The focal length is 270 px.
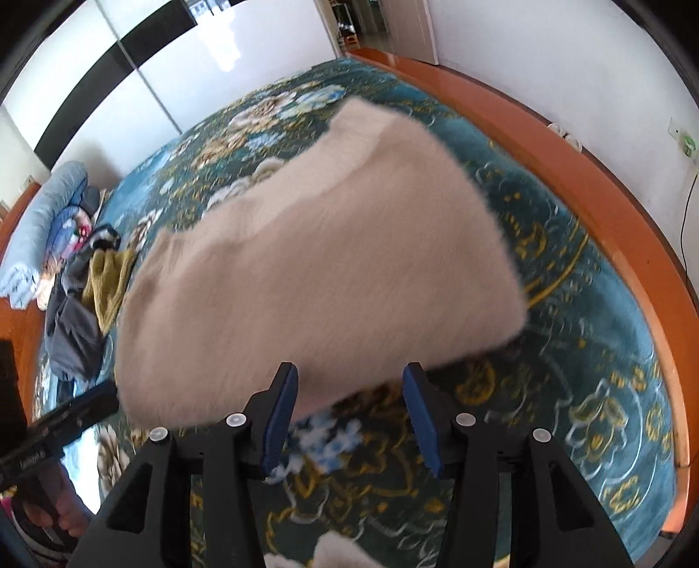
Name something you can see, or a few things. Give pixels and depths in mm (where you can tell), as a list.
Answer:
- floral bedspread (568, 350): 169 mm
- rolled blue quilt (44, 219)
- folded beige fluffy sweater (315, 271): 148 mm
- mustard-yellow garment (105, 280)

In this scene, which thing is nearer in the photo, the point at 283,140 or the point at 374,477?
the point at 374,477

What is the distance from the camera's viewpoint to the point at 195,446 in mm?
66

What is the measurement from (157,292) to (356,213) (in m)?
0.204

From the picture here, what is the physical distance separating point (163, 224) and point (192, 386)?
0.542m

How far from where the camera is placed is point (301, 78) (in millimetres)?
771

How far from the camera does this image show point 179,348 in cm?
15.5

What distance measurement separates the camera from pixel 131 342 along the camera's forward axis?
0.599 feet

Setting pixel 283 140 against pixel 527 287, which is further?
pixel 283 140

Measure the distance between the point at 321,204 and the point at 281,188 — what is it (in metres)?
0.061

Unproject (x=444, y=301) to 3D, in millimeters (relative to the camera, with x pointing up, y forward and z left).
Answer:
(0, 126, -47)

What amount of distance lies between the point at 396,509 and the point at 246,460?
0.163 meters

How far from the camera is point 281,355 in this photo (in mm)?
134

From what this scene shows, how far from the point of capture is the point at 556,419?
0.149 metres

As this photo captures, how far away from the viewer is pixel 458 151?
1.051ft

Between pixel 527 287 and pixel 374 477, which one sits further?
pixel 527 287

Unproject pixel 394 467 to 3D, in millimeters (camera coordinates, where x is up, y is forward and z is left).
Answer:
(-128, 176, -36)

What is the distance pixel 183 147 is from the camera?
31.86 inches
